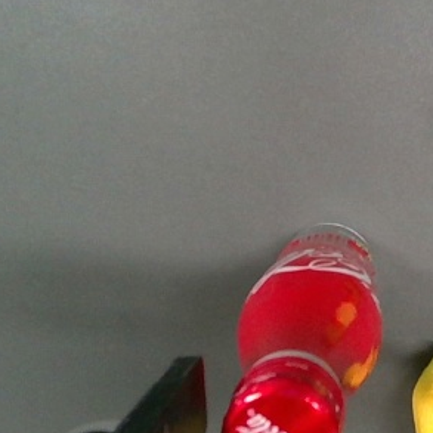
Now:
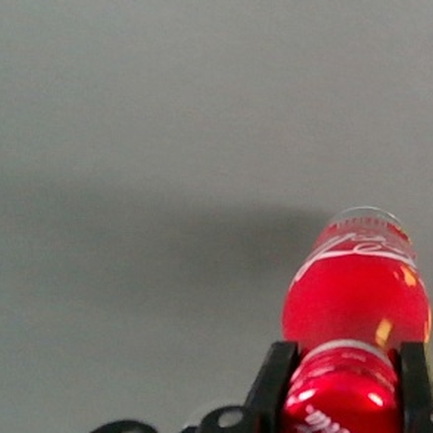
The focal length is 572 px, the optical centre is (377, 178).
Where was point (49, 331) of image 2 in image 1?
out of view
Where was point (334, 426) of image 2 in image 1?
moved
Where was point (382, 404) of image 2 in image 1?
moved
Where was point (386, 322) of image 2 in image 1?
moved
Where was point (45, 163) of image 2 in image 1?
out of view
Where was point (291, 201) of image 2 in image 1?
[172, 224]
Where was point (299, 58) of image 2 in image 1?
[184, 23]
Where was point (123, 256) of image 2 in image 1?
out of view
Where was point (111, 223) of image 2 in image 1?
out of view
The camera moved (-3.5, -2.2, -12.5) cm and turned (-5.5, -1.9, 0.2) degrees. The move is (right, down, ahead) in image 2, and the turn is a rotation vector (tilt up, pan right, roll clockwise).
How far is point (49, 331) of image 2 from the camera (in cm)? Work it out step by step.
In image 1: out of view, so can't triangulate
Depth by eye ≈ 45.1 cm
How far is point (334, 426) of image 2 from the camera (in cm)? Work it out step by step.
In image 1: it moved, so can't triangulate
Depth by eye ≈ 12.2 cm
